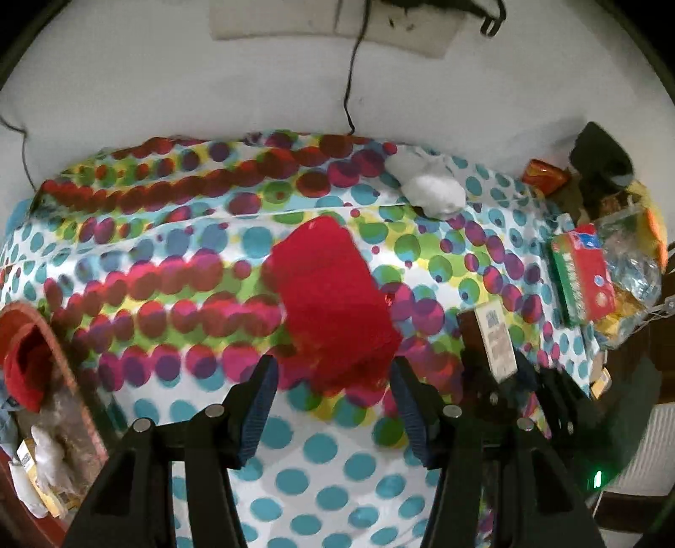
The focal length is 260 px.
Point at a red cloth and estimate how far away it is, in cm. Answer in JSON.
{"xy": [338, 322], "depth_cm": 13.4}
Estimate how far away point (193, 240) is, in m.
0.179
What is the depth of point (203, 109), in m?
0.167
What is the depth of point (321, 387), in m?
0.171
